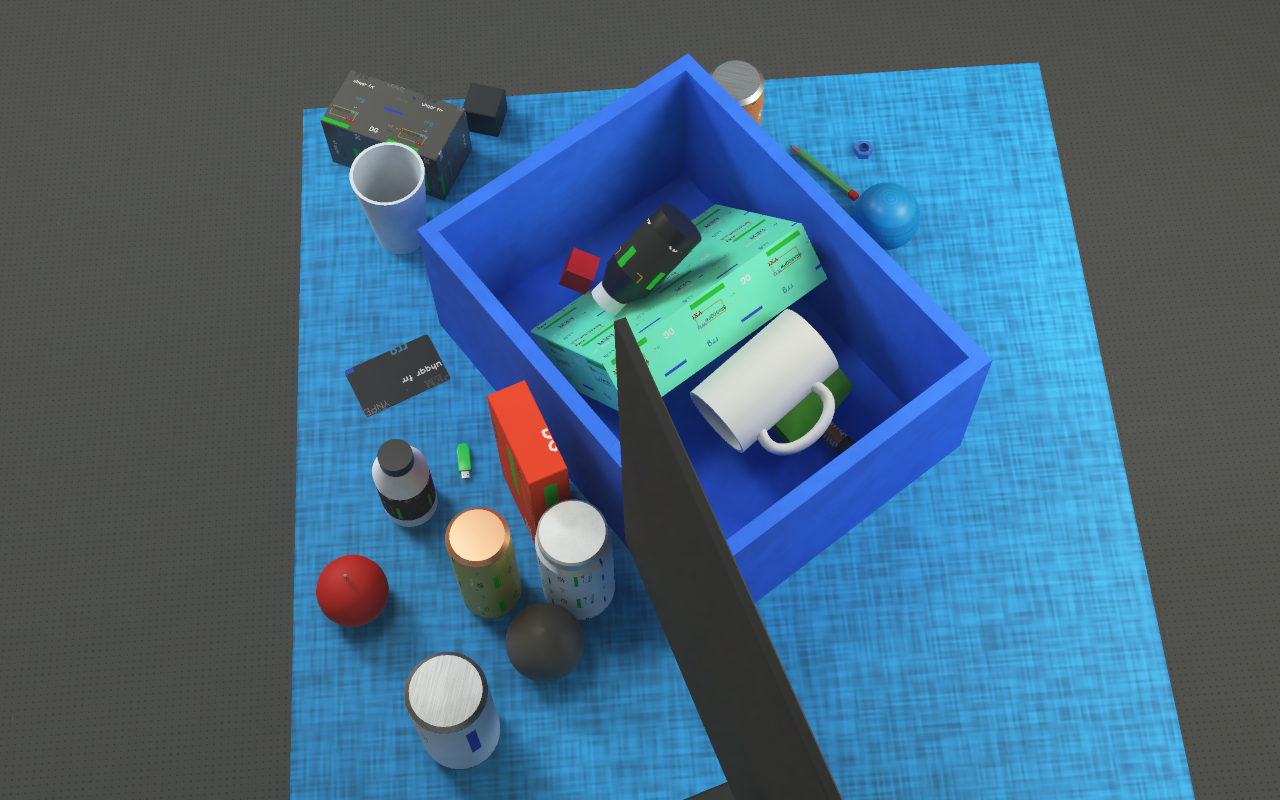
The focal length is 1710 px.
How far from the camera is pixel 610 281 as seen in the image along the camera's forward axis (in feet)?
4.870

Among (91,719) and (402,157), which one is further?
(91,719)

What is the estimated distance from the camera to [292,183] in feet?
8.390

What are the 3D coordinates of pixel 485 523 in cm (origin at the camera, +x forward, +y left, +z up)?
(139.5, 12.6, -10.0)

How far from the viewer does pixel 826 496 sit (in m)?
1.392

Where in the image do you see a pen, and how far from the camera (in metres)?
(826, 173), 1.689 metres

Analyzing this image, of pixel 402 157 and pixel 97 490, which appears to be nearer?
pixel 402 157

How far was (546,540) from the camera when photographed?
138.7 cm

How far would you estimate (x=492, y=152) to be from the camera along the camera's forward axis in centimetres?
171.4

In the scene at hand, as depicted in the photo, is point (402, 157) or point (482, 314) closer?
point (482, 314)

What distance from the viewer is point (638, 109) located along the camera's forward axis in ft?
5.063

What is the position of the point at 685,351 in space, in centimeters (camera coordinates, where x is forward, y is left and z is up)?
(147.0, -3.9, 4.2)

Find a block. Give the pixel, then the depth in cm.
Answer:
[579,271], 156.4 cm

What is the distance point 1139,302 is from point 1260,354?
0.591ft

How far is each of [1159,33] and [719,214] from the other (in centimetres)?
134.5

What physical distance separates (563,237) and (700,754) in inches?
19.91

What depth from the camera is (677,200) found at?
5.522 ft

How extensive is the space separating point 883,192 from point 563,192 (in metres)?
0.303

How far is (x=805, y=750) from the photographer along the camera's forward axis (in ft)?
3.120
